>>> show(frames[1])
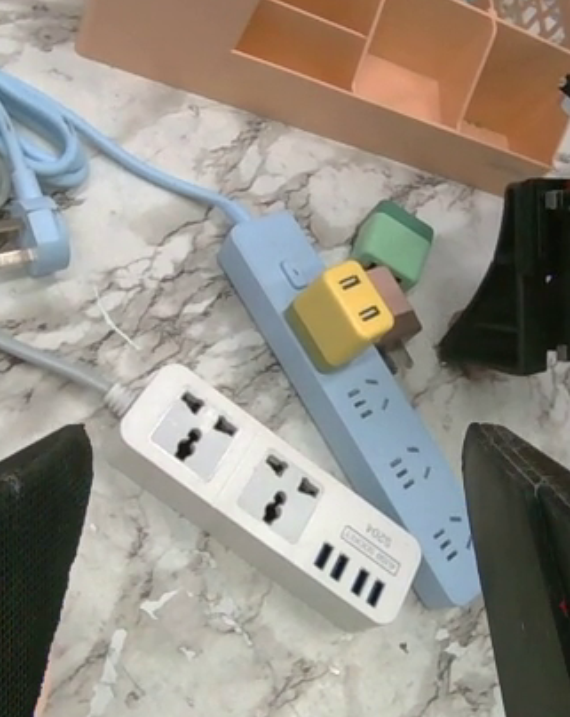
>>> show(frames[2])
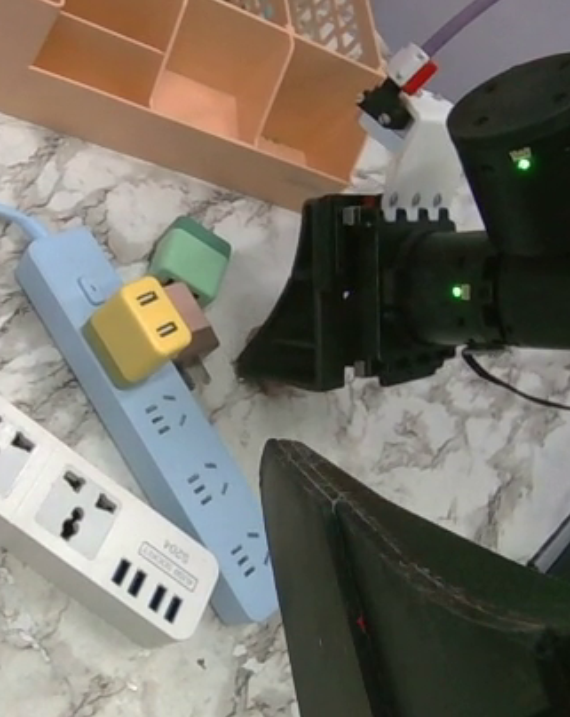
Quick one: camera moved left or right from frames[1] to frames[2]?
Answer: Right
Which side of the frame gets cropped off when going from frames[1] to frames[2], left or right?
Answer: Left
